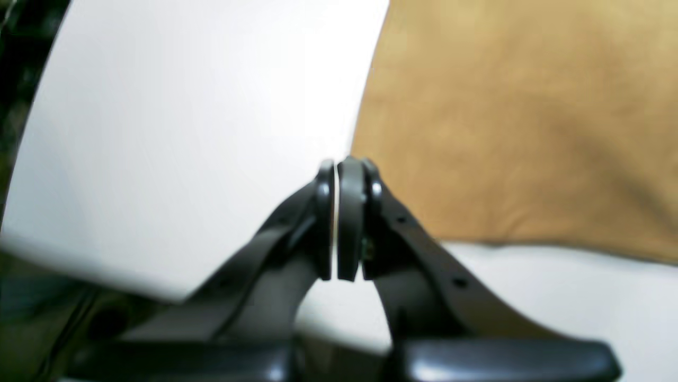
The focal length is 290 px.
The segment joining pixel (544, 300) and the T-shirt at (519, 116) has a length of 12 centimeters.
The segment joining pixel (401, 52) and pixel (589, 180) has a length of 16 centimeters.
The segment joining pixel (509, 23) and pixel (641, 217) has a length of 16 centimeters.
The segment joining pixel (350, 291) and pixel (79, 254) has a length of 21 centimeters.
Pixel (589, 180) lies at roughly 19 centimeters from the camera.
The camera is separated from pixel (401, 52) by 21 centimeters.
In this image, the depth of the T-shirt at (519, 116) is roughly 20 centimeters.
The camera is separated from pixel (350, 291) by 20 centimeters.
